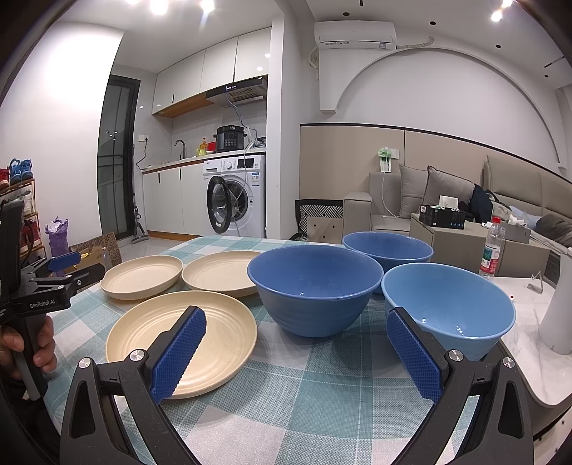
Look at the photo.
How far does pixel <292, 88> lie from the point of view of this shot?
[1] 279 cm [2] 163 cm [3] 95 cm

2

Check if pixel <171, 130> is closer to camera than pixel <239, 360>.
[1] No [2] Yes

1

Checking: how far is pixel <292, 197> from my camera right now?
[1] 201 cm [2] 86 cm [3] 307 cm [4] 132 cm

1

